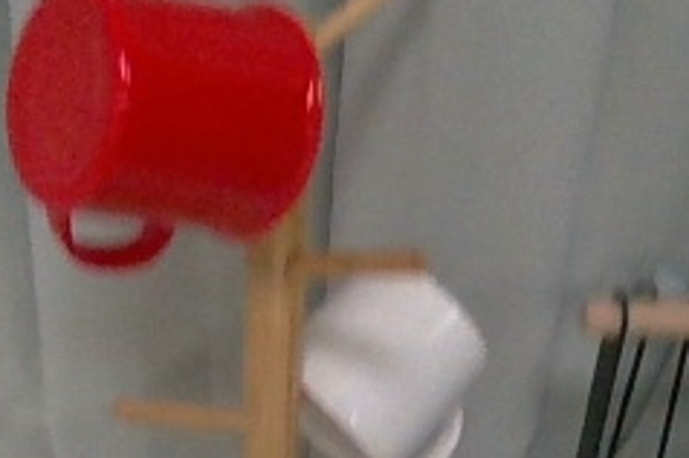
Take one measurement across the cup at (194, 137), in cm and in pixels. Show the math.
Physical size: about 9.2 cm
Edges: (7, 112), (317, 154)
Size in the image = sqrt((317 - 7)^2 + (154 - 112)^2) = 313 px
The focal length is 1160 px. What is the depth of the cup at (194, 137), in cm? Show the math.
Depth = focal length * physical size / size in the image = 1160 * 9.2 / 313 = 34.1 cm
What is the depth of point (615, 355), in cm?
44.0
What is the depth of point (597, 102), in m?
0.455
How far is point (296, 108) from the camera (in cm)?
33.7
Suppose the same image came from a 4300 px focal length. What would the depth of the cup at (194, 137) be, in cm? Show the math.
Depth = focal length * physical size / size in the image = 4300 * 9.2 / 313 = 126.4 cm
